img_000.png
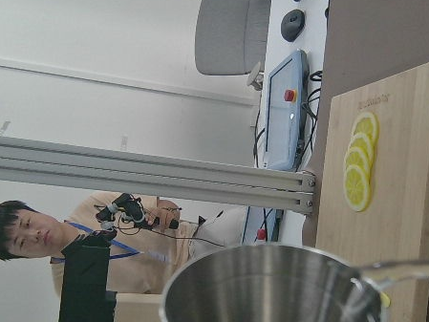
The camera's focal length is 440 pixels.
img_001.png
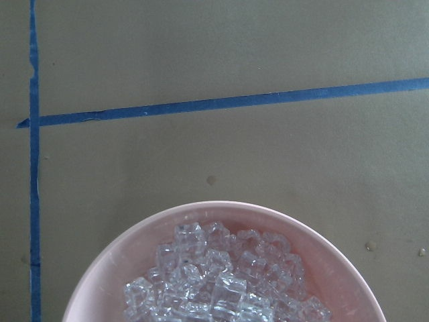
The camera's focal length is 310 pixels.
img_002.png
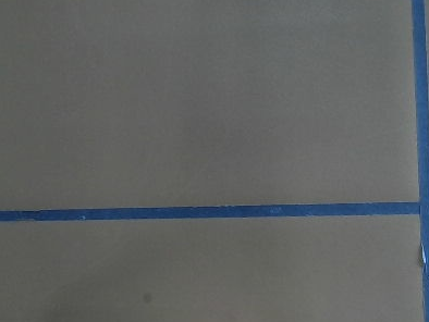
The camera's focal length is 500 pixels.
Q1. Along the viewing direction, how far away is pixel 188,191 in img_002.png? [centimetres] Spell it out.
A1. Forty-four centimetres.

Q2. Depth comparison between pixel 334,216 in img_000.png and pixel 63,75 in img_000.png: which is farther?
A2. Pixel 63,75 in img_000.png.

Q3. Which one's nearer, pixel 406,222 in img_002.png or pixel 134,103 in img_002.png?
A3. Pixel 406,222 in img_002.png.

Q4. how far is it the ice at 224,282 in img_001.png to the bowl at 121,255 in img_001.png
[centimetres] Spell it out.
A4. Eight centimetres.

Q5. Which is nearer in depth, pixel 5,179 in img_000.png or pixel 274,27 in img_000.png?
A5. Pixel 5,179 in img_000.png.

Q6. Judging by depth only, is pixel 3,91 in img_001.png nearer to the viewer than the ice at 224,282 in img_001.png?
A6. No.

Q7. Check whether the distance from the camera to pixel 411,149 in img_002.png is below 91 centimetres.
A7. Yes.

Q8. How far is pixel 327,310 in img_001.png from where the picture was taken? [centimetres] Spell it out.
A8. Twenty-four centimetres.

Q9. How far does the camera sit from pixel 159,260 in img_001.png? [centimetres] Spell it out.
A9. Twenty-five centimetres.

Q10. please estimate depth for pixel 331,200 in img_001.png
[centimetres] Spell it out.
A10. Twenty-eight centimetres.

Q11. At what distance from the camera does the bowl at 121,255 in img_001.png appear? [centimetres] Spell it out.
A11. Twenty-one centimetres.

